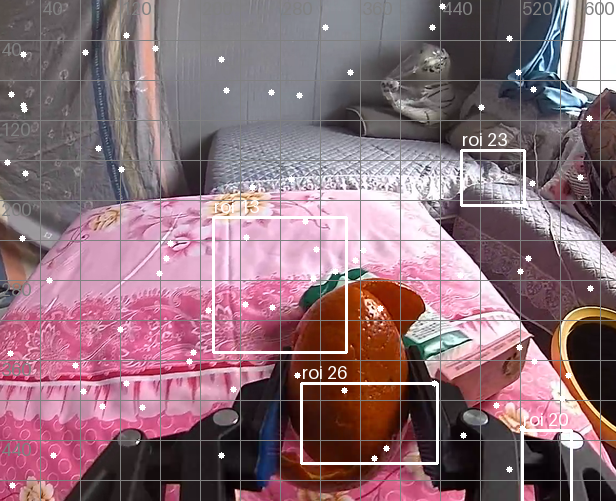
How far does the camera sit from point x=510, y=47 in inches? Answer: Point x=510, y=47 sits about 67.6 inches away.
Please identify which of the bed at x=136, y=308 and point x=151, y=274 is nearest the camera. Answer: The bed at x=136, y=308 is closest.
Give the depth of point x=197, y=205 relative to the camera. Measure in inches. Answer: It's about 23.0 inches away.
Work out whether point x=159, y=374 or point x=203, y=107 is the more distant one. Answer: The farther one is point x=203, y=107.
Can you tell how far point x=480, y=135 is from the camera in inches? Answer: I'd estimate 61.0 inches.
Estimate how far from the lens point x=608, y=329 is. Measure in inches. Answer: The camera is 14.6 inches from point x=608, y=329.
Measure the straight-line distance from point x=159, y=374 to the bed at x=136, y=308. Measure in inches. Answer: Around 4.2 inches.
